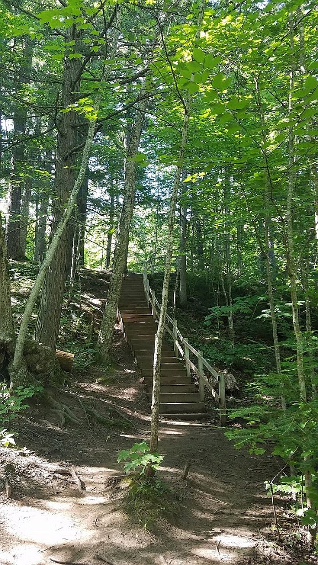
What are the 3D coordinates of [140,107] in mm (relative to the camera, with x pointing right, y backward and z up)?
(-563, -9984, 5320)

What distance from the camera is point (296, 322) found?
3121 mm

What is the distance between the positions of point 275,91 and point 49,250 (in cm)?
418

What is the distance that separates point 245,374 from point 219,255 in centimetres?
490

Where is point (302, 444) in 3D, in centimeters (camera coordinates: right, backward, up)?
(107, -244, -120)

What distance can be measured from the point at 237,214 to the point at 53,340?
4.77 m

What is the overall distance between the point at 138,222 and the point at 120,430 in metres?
19.1

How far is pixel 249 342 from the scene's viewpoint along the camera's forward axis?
12.5 metres

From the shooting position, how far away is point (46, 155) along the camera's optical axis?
53.4 ft

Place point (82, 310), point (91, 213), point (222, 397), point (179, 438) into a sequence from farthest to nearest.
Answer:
1. point (91, 213)
2. point (82, 310)
3. point (222, 397)
4. point (179, 438)

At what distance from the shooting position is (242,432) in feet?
9.08

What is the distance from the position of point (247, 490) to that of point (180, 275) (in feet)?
35.4

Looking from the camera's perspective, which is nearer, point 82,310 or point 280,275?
point 280,275

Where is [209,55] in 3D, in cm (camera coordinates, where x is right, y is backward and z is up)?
(40, -258, 179)

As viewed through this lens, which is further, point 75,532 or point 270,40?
point 270,40

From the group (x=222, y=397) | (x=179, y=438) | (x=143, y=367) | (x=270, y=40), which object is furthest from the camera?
(x=143, y=367)

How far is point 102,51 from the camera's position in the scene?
780 centimetres

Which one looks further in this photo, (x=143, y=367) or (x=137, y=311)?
(x=137, y=311)

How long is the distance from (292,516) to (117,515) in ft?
5.78

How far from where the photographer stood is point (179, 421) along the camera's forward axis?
7656 millimetres

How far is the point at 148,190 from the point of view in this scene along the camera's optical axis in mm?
16734

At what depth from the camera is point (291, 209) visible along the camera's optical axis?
365 centimetres

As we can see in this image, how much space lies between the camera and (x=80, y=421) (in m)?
5.49
